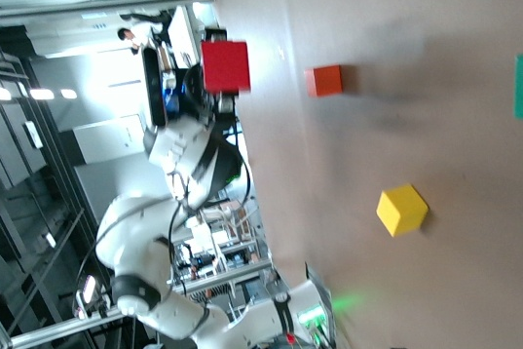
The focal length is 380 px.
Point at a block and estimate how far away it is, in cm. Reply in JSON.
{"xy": [403, 210], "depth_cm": 52.8}
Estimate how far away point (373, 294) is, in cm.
80.0
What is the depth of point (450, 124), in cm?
44.8
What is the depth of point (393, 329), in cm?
75.5
